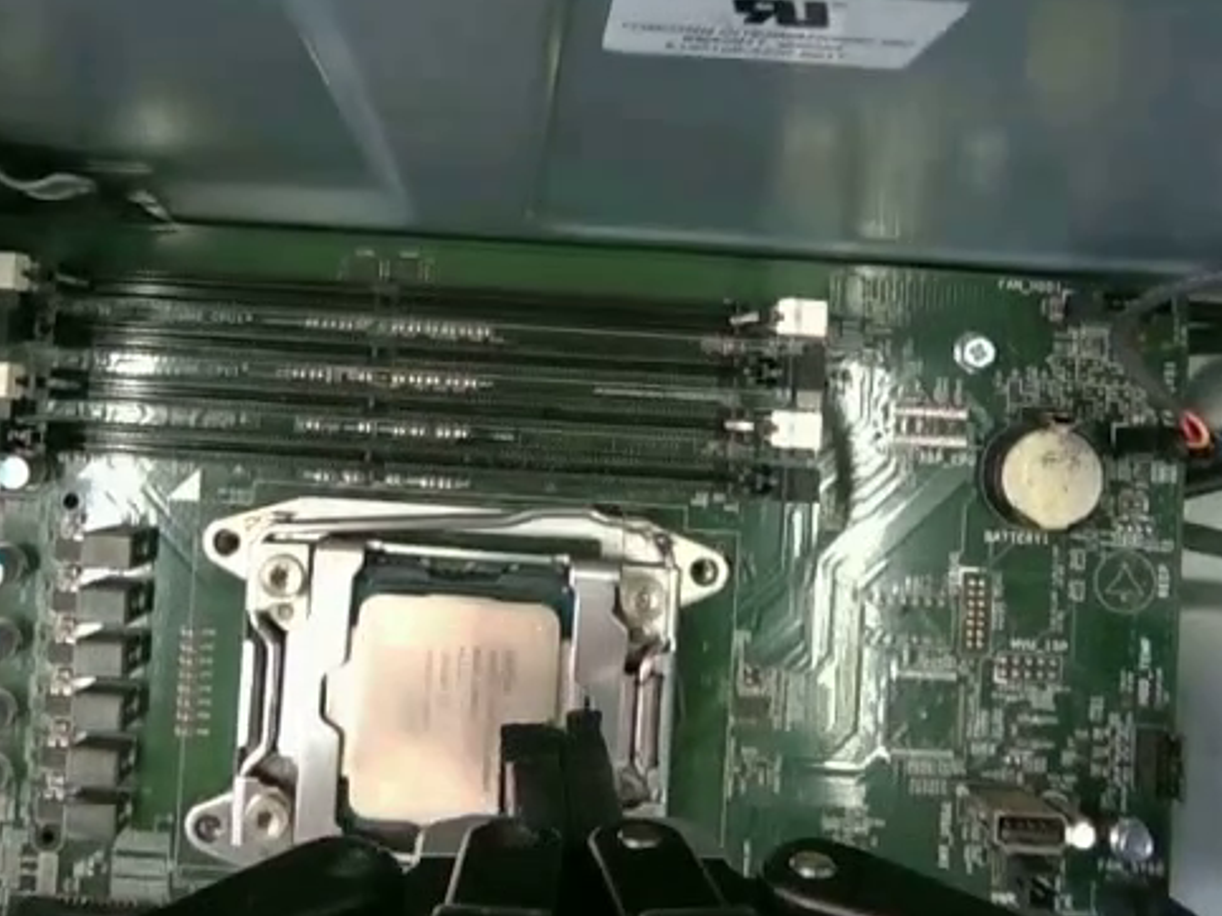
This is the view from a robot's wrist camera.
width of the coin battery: 0.023 m
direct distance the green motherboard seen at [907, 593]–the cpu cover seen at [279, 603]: 0.123 m
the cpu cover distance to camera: 0.193 m
